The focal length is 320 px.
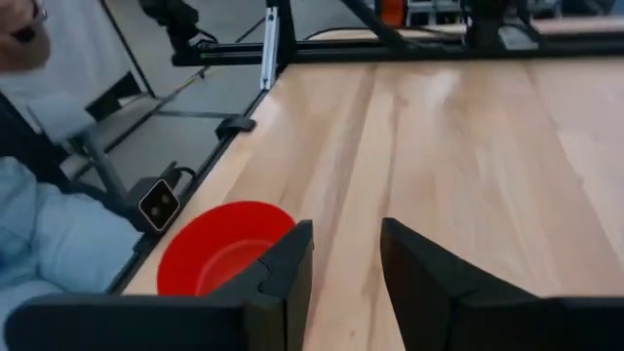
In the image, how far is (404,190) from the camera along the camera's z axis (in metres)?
0.343

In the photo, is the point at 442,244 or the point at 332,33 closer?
the point at 442,244

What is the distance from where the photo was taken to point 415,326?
7.7 centimetres

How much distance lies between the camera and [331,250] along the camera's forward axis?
0.299 m

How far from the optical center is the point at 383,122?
0.445m

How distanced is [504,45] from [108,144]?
227.6cm

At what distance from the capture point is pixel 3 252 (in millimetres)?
541

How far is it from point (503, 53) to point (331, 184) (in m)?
0.408

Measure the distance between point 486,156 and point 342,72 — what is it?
31.0 centimetres

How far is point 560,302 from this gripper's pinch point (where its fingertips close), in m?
0.074

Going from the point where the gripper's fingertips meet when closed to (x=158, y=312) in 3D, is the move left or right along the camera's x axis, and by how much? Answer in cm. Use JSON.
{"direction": "left", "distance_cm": 2.8}

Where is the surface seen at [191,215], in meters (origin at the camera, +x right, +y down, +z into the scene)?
(-0.138, 0.044, 0.358)

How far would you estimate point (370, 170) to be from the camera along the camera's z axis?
37.5 centimetres

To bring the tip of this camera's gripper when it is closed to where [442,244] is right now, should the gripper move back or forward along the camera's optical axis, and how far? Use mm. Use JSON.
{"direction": "forward", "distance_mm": 179}

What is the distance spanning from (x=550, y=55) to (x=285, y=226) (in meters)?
0.538

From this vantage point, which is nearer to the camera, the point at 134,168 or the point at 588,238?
the point at 588,238

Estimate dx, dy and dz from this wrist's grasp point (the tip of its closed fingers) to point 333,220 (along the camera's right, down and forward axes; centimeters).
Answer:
(1.1, 2.7, 21.6)

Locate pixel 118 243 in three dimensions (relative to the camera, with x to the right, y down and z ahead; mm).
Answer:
(-375, 128, 604)

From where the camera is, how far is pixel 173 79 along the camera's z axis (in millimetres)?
2791

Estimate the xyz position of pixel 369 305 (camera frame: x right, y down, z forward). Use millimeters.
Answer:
(46, 105, 256)

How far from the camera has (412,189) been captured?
0.343 m

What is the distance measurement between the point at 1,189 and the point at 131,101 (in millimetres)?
2233

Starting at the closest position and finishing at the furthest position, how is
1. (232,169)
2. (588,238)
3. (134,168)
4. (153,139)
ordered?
(588,238), (232,169), (134,168), (153,139)

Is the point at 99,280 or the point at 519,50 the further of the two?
the point at 99,280

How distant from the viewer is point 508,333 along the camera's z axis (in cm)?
4.6

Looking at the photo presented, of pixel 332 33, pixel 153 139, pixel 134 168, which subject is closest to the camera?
pixel 332 33

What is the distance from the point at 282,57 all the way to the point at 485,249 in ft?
1.658
